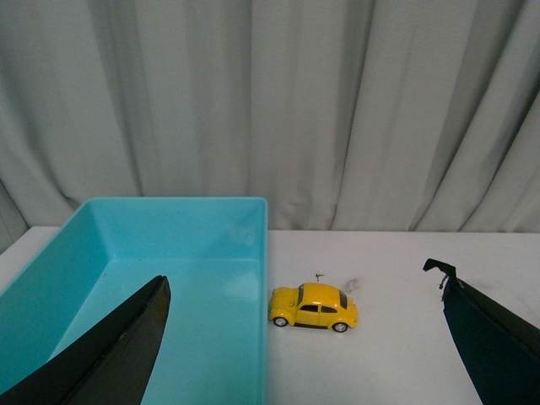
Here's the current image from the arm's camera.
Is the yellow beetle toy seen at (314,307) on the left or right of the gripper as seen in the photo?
Right
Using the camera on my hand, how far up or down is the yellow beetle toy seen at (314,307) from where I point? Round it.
Down by 22 cm
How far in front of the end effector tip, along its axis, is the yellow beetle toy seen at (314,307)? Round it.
20 cm
